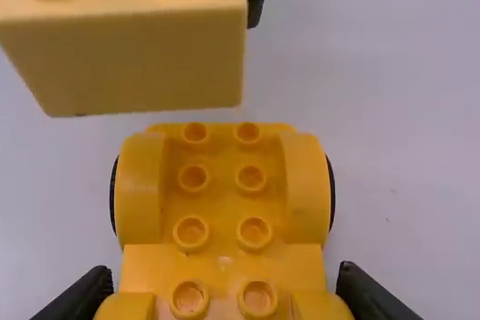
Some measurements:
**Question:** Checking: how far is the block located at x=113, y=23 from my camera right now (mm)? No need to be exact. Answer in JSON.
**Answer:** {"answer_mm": 46}

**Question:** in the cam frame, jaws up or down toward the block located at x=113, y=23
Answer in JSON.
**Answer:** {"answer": "up"}

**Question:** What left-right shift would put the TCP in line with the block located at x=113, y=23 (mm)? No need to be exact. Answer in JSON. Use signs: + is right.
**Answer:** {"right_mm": -14}

